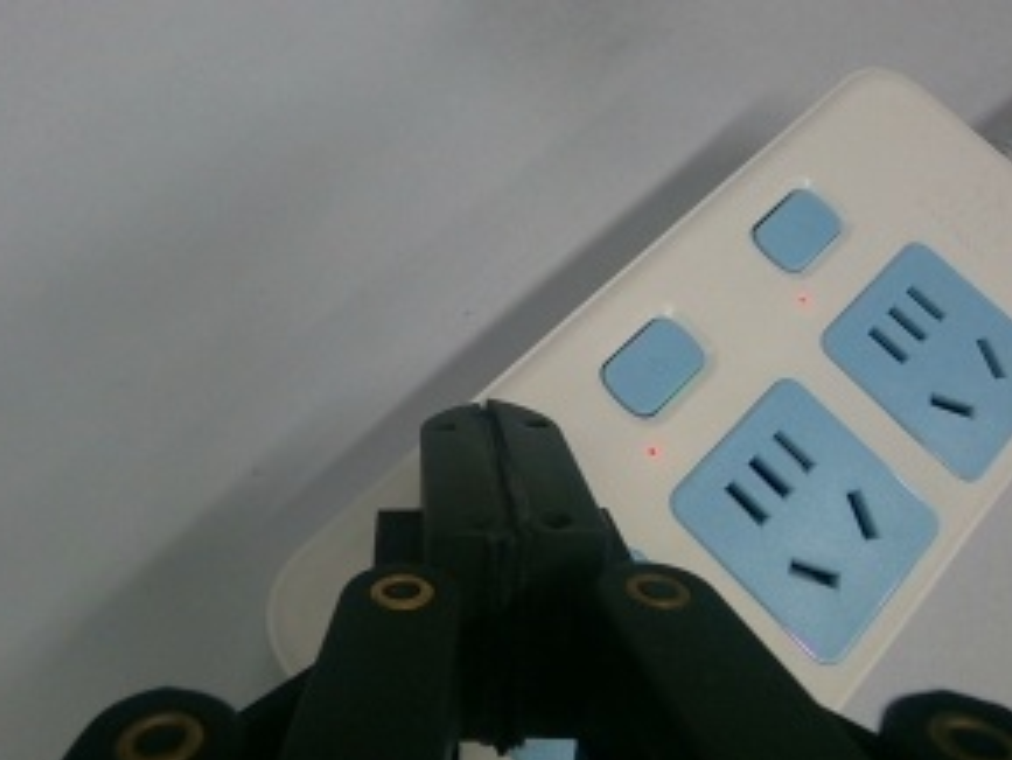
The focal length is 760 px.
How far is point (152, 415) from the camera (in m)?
0.142
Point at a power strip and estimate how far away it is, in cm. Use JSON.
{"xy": [807, 387], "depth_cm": 12.7}
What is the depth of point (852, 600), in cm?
11.6
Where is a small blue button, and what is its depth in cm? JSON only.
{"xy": [796, 232], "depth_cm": 13.7}
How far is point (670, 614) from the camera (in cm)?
6.9
